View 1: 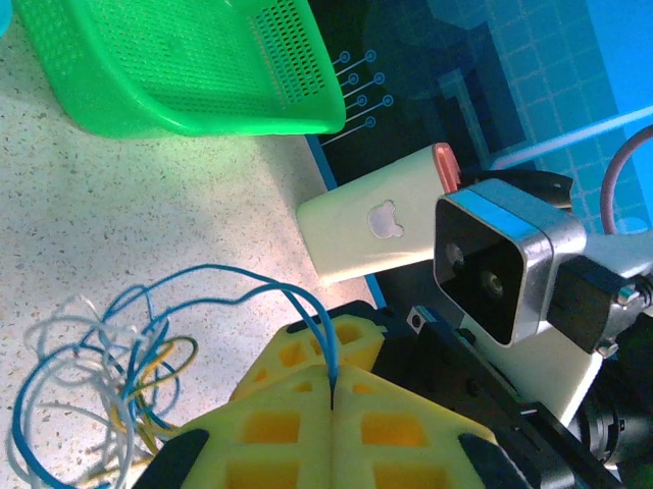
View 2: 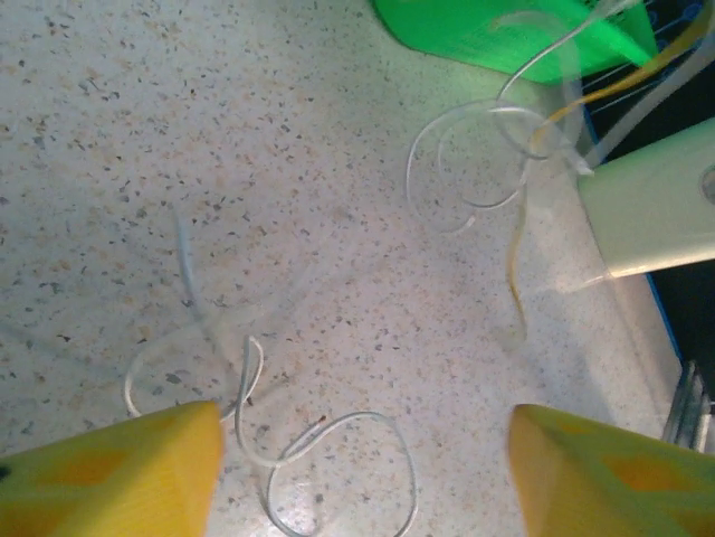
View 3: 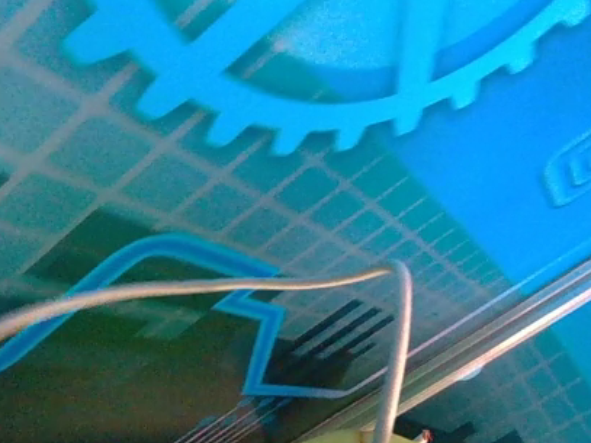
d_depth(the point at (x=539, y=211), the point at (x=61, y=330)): 16.0 cm
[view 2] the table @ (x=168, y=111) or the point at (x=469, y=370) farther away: The point at (x=469, y=370)
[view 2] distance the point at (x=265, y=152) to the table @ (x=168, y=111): 4.3 cm
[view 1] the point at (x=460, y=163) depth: 61.2 cm
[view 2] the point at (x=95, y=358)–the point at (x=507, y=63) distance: 36.4 cm
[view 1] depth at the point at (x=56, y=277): 26.3 cm
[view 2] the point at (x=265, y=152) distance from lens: 19.5 cm
